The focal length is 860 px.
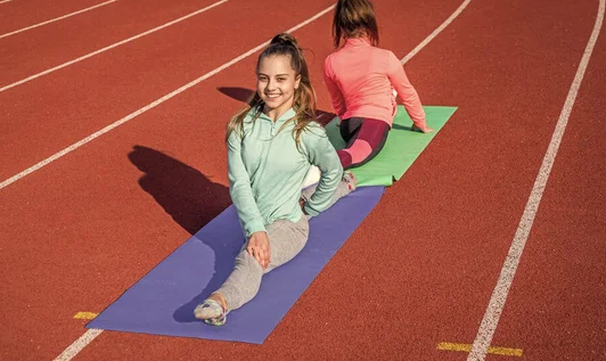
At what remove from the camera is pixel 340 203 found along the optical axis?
21.4 ft

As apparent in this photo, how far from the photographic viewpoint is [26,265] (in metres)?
5.93

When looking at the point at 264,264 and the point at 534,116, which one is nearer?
the point at 264,264

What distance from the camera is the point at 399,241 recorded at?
5.98m

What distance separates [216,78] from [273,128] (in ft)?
17.3

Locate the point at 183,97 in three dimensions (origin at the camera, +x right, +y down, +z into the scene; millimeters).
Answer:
(-1366, -954, 9896)

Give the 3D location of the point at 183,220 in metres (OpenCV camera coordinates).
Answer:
(-0.91, 0.31, 6.59)

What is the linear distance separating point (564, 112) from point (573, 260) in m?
3.35

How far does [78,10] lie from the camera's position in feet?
50.2

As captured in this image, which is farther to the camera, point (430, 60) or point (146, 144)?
point (430, 60)

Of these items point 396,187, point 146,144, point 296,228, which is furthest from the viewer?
point 146,144

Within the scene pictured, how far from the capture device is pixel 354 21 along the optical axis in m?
7.41

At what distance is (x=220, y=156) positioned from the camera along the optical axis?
25.9 ft

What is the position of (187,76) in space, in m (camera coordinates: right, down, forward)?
(-1.43, -1.28, 10.68)

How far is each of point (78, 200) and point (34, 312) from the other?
188cm

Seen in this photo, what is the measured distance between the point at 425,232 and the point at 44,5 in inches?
472

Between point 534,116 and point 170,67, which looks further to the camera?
point 170,67

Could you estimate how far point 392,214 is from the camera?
6.43 m

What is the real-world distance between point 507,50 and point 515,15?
2265 millimetres

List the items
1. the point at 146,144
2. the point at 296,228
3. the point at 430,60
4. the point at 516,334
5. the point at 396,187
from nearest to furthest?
the point at 516,334
the point at 296,228
the point at 396,187
the point at 146,144
the point at 430,60

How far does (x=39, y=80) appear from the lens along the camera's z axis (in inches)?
432

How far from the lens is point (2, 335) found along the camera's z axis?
504cm

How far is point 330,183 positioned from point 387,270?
0.72m
